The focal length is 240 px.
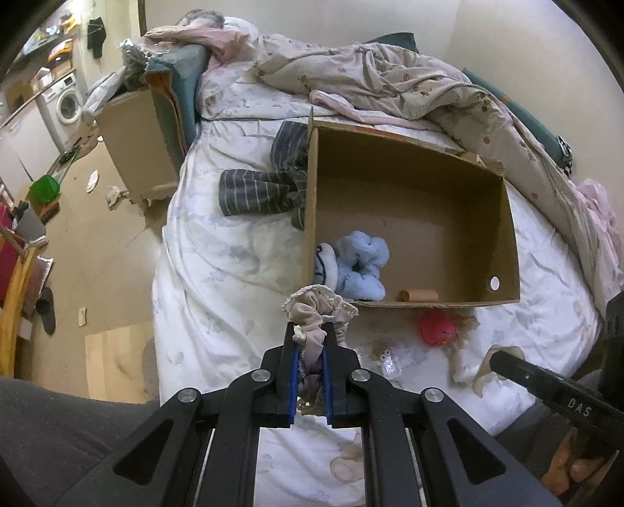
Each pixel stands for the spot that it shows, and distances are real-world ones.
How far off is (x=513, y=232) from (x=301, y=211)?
308mm

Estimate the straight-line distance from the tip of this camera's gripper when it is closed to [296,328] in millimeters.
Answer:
23

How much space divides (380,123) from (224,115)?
43.6cm

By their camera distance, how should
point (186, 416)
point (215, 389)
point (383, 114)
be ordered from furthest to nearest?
point (383, 114), point (215, 389), point (186, 416)

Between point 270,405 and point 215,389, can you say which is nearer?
point 270,405

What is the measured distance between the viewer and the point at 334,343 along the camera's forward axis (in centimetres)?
10.0

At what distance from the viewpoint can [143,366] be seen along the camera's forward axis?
0.427 m

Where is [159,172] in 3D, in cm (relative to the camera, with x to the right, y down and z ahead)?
(-56.6, -35.0, 73.0)

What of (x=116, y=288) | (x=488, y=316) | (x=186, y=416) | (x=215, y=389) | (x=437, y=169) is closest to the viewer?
(x=186, y=416)

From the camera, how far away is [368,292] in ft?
0.852

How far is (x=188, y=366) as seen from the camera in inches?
9.04

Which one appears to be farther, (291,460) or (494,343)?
(494,343)

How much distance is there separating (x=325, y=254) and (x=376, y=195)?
0.135 m

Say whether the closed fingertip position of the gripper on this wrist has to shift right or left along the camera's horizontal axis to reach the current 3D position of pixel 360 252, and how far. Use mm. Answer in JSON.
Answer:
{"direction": "right", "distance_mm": 57}

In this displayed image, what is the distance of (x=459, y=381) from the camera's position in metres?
0.238

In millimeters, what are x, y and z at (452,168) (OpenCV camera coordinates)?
(193, -131, 264)

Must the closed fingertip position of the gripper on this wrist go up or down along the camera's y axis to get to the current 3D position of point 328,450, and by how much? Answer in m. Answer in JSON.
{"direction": "down", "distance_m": 0.160}

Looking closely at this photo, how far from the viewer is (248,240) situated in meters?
0.325

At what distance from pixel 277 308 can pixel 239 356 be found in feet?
0.234

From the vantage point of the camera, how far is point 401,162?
0.274 meters

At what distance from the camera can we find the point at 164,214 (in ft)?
2.977

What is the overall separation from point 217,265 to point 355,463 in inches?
11.54

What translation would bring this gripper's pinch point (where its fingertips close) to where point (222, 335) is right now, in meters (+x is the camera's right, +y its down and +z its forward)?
(-0.099, 0.045, 0.123)

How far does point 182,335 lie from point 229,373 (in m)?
0.073

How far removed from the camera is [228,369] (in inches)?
9.27

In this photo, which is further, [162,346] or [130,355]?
[130,355]

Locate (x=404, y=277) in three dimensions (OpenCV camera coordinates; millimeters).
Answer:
(129, 16, 310)
